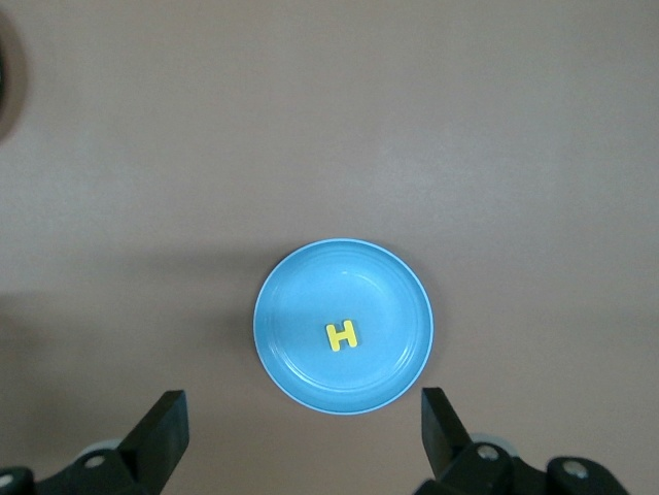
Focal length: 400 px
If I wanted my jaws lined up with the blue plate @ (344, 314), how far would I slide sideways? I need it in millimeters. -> right: 28
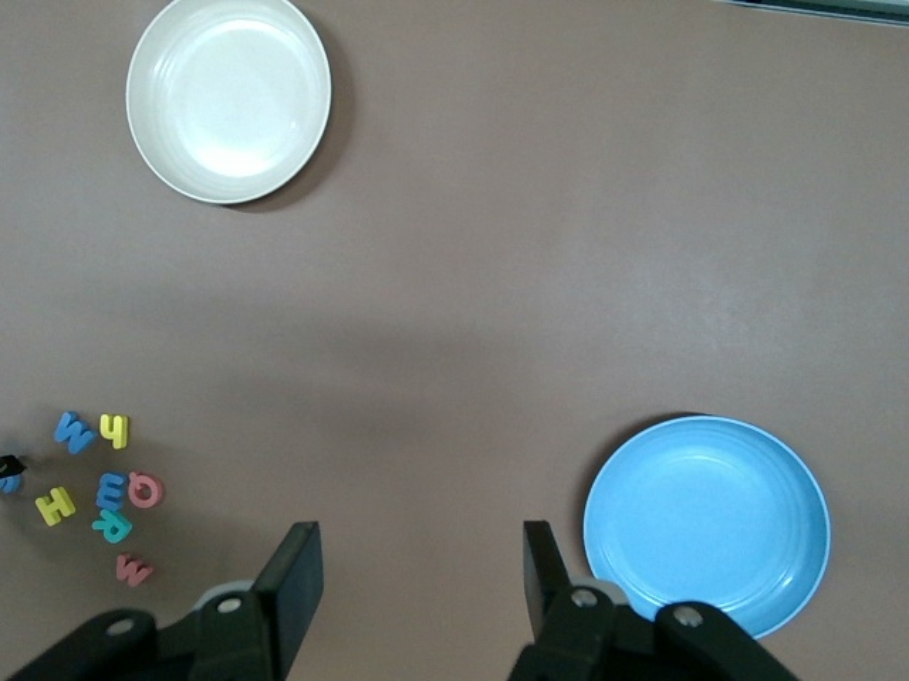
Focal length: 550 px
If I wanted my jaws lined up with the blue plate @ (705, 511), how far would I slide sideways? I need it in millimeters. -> right: 228
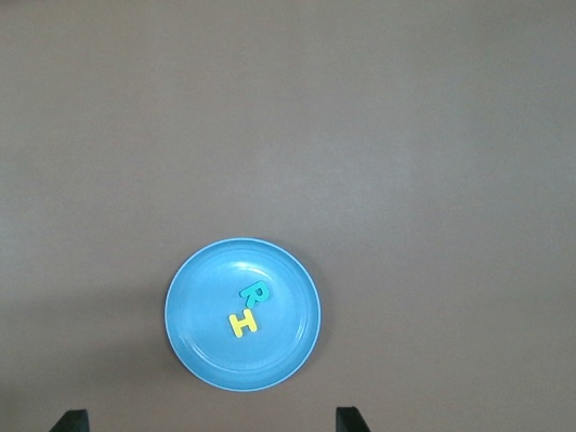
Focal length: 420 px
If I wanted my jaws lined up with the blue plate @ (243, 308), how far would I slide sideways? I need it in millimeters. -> right: 16
